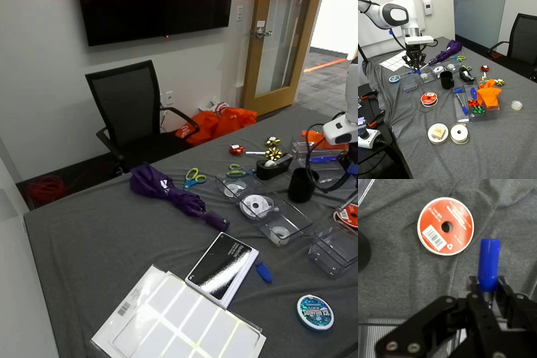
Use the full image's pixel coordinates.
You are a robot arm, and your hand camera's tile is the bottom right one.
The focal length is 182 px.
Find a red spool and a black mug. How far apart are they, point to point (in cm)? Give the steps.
Red spool: pixel (458, 216), depth: about 32.4 cm
Black mug: pixel (362, 250), depth: about 26.4 cm
Difference in the image plane: about 15.5 cm
Depth difference = 32.4 - 26.4 = 6.0 cm
Straight-line distance = sqrt(difference in the image plane^2 + depth difference^2) = sqrt(15.5^2 + 6.0^2) = 16.6 cm
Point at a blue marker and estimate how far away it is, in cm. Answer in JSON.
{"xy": [489, 263], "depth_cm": 16.1}
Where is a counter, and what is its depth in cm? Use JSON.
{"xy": [395, 283], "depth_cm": 33.3}
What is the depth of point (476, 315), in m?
0.10
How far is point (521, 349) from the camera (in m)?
0.08
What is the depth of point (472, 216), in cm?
35.0
